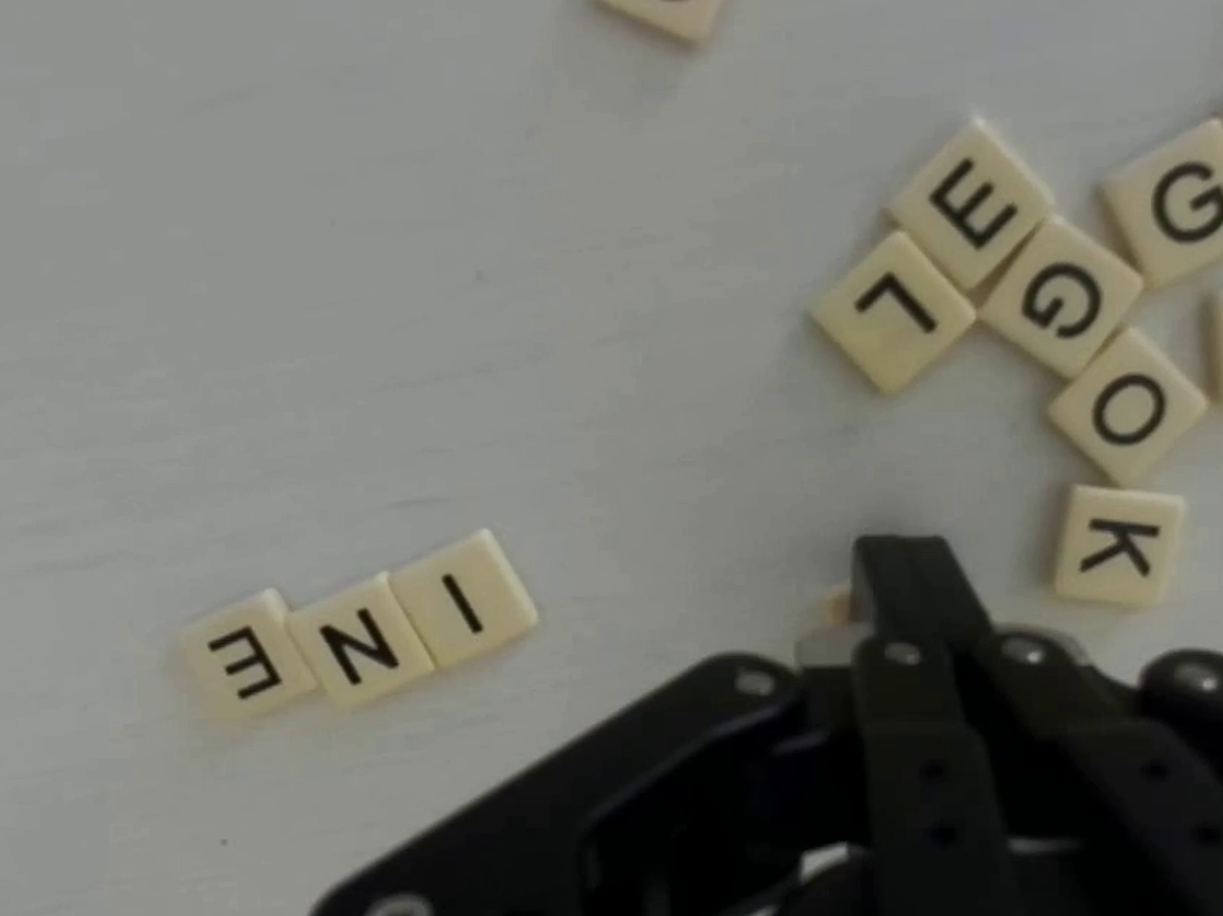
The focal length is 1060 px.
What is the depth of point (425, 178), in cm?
15.8
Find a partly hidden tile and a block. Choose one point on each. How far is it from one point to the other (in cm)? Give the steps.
Partly hidden tile: pixel (1067, 291), depth ≈ 15.9 cm
Block: pixel (1125, 409), depth ≈ 16.4 cm
Offset in the image plane ≈ 2.0 cm
Depth offset = 16.4 − 15.9 = 0.5 cm
Total distance = √(offset in the image plane² + depth offset²) = √(2.0² + 0.5²) = 2.1 cm
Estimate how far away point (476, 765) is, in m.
0.185
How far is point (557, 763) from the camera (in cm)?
10.6
